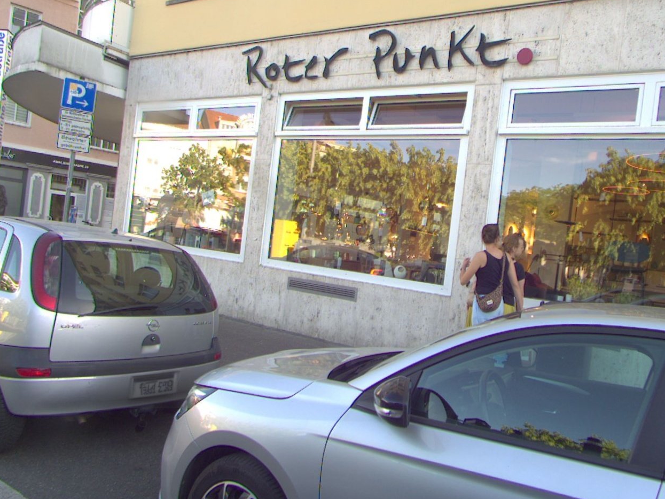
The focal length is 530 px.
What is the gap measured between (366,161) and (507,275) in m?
11.7

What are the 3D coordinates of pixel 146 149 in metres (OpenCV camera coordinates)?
(-3.59, -1.86, 10.73)

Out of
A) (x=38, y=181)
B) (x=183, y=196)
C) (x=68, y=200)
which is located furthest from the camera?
(x=68, y=200)

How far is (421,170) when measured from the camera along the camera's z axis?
12.2 m

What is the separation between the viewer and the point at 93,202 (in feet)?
88.0

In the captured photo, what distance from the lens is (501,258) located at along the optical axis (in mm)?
4845

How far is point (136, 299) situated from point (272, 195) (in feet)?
15.7

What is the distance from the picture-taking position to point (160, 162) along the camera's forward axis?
11106 millimetres

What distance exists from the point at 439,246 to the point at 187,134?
16.6 m

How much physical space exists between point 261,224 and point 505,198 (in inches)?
150

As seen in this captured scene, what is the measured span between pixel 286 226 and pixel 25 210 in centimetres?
2123

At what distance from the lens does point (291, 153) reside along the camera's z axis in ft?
28.5

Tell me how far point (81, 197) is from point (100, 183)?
1082 millimetres

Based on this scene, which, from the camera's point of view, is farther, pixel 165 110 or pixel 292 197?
pixel 165 110

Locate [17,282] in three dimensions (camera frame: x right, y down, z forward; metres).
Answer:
(-1.94, 0.20, 3.48)

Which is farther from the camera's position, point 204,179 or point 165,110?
point 204,179

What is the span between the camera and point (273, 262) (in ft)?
27.3

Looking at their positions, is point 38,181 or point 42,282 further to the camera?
point 38,181

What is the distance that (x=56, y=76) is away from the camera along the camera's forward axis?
984 centimetres

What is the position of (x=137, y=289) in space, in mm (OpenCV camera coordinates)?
(-1438, 288, 4095)

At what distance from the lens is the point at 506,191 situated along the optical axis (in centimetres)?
647

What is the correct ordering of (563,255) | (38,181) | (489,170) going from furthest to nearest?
(38,181), (563,255), (489,170)

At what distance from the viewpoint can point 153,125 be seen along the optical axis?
10.8 m
